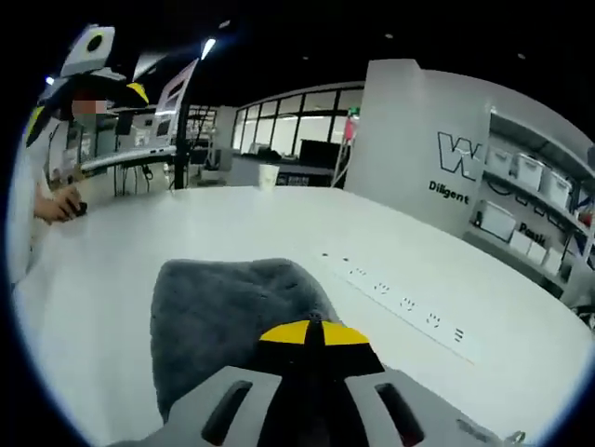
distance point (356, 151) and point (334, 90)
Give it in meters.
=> Roughly 1.86 metres
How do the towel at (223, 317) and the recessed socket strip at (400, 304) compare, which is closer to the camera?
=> The towel
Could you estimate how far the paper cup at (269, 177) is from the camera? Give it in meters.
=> Roughly 0.63 metres
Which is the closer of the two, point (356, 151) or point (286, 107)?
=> Point (356, 151)
